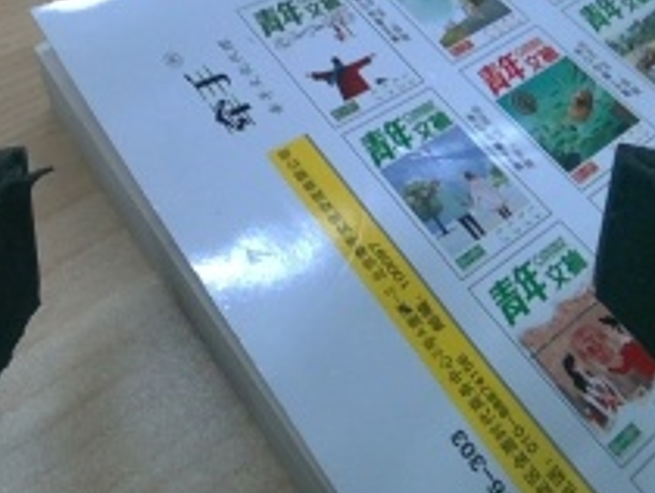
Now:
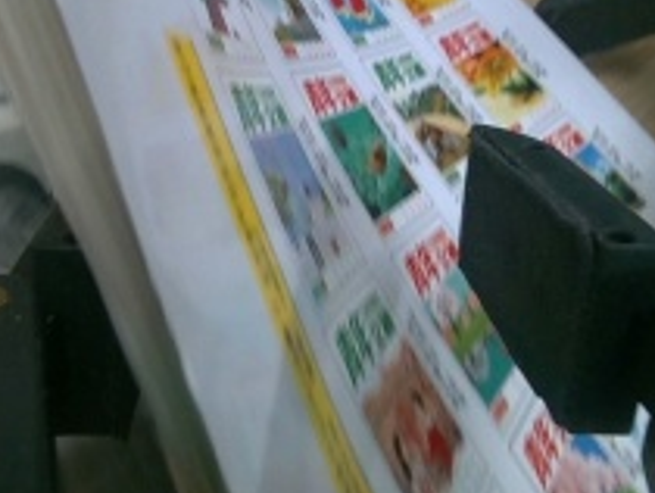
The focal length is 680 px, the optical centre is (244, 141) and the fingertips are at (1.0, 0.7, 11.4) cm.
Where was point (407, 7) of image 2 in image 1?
out of view
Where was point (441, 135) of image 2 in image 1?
out of view
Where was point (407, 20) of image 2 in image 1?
out of view
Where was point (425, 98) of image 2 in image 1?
[651, 23]
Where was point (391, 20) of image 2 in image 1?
out of view
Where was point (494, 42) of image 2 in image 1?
out of view
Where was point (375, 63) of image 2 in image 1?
[583, 7]
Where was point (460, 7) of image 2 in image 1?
out of view
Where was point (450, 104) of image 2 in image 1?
out of view
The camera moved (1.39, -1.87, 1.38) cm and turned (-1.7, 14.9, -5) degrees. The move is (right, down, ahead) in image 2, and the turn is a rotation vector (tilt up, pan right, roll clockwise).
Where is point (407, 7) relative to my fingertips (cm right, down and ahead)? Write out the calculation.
Same point in image 1: out of view, so can't triangulate
Depth by eye ≈ 18.1 cm
Right of the camera = (x - centre x) · depth / focal length = (407 - 244) · 18.1 / 680 = 4.3 cm
Down from the camera = (y - centre y) · depth / focal length = (7 - 141) · 18.1 / 680 = -3.6 cm
From the fingertips = (right, down, depth) - fingertips = (4.3, -3.6, 18.1) - (1.0, 0.7, 11.4) = (3.3, -4.3, 6.7) cm
Between the fingers? no
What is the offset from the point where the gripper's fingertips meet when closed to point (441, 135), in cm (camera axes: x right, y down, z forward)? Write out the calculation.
Same point in image 1: out of view, so can't triangulate
Depth by eye ≈ 16.0 cm
Right of the camera = (x - centre x) · depth / focal length = (441 - 244) · 16.0 / 680 = 4.6 cm
Down from the camera = (y - centre y) · depth / focal length = (135 - 141) · 16.0 / 680 = -0.1 cm
From the fingertips = (right, down, depth) - fingertips = (4.6, -0.1, 16.0) - (1.0, 0.7, 11.4) = (3.6, -0.8, 4.6) cm
Between the fingers? no
